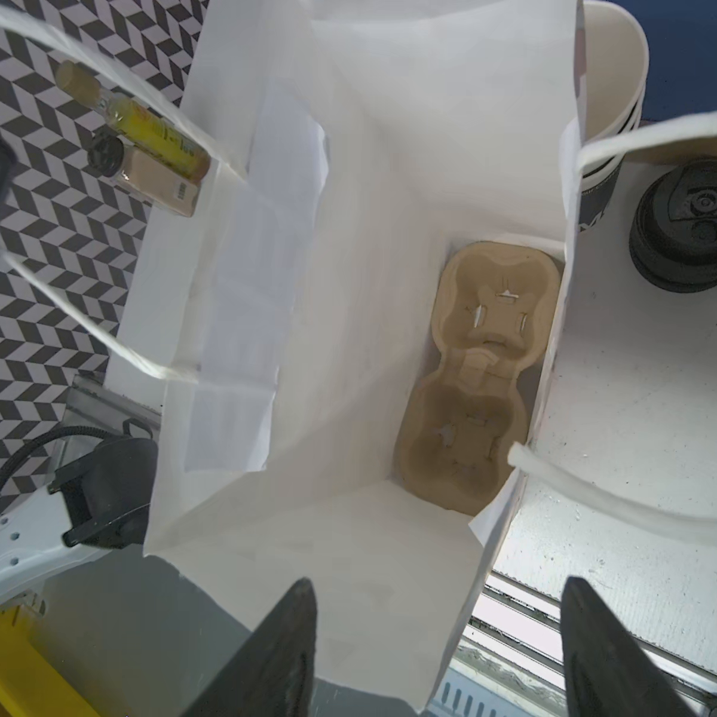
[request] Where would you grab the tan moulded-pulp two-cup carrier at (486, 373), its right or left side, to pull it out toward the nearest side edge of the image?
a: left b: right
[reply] b
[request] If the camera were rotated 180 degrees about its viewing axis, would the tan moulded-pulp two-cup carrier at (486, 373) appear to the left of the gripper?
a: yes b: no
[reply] a
